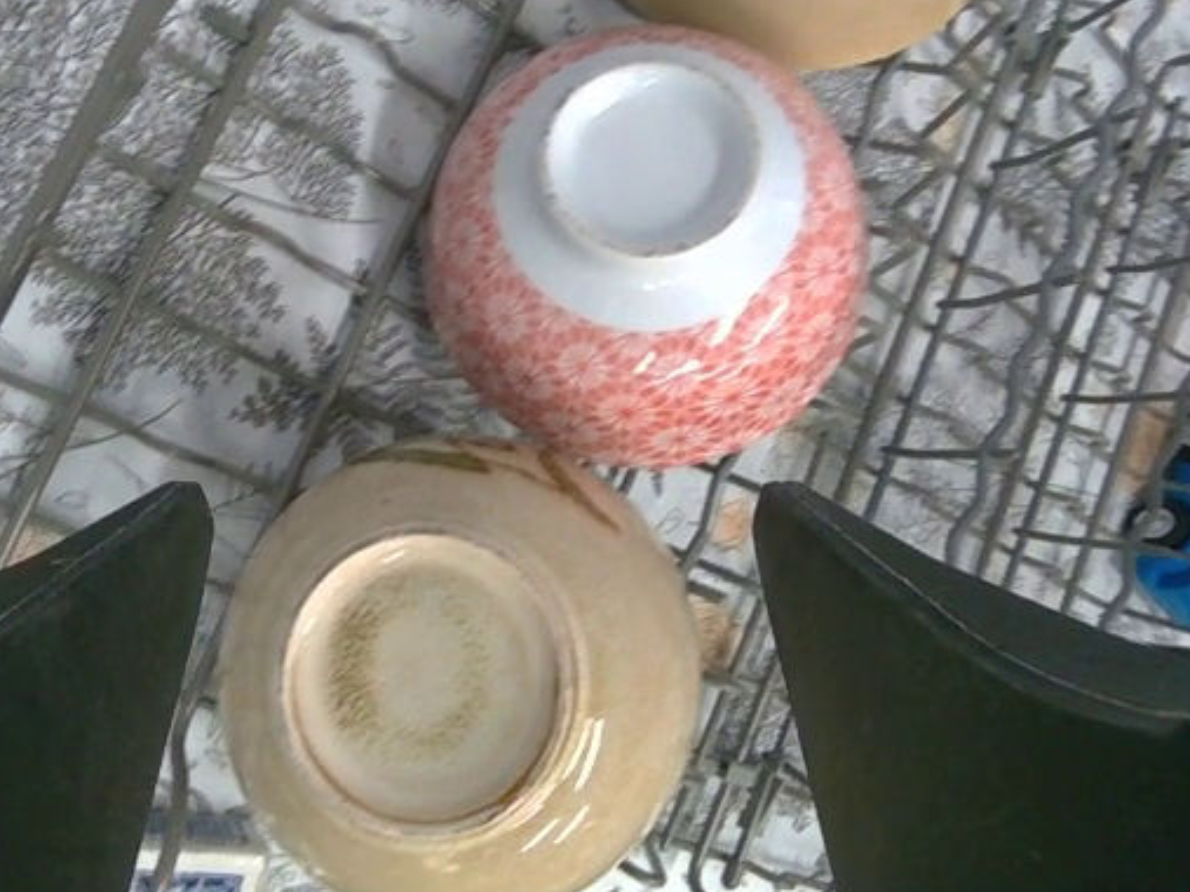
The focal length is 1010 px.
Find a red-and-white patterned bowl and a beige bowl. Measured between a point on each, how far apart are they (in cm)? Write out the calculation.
Red-and-white patterned bowl: at (646, 212), depth ≈ 21.5 cm
Beige bowl: at (458, 644), depth ≈ 19.8 cm
Gap across the image ≈ 9.6 cm
Depth gap = 21.5 − 19.8 = 1.7 cm
Distance = √(gap across the image² + depth gap²) = √(9.6² + 1.7²) = 9.7 cm
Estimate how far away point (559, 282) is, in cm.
21.9
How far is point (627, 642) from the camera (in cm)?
20.4
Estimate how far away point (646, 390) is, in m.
0.221
